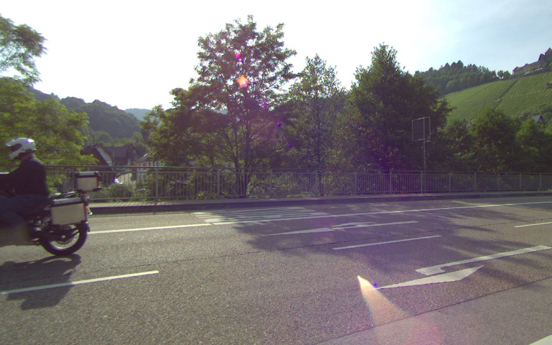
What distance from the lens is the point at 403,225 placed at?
864cm

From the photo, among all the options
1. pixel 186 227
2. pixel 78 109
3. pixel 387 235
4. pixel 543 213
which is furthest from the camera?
pixel 78 109

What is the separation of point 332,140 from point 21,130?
16.4m

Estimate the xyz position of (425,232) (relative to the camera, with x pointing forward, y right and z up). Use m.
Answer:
(7.73, 3.42, -1.31)

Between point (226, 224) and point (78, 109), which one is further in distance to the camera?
point (78, 109)

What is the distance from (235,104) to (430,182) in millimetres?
14360

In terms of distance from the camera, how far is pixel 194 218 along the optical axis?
9.48 metres

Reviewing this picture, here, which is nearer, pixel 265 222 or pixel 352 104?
pixel 265 222

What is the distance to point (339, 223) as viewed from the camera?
8.78 m

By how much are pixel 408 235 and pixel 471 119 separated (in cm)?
4868

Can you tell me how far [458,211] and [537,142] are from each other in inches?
2138

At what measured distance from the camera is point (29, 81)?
17.1m

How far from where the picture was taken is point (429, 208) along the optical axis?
39.7 feet

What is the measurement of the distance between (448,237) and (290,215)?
4289mm

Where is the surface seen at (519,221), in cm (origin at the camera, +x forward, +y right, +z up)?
(922, 677, -132)

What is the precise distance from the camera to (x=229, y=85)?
17609mm

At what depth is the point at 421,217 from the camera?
988 centimetres

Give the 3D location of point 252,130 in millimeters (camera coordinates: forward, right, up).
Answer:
(22350, -1481, 2562)

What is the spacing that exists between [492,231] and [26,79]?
64.7 feet

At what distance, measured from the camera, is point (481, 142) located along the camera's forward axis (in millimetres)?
46132

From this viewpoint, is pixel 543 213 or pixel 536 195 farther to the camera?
pixel 536 195

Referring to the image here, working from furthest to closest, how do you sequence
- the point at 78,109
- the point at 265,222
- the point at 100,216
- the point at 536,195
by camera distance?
the point at 536,195
the point at 78,109
the point at 265,222
the point at 100,216

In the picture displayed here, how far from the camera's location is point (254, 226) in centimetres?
817
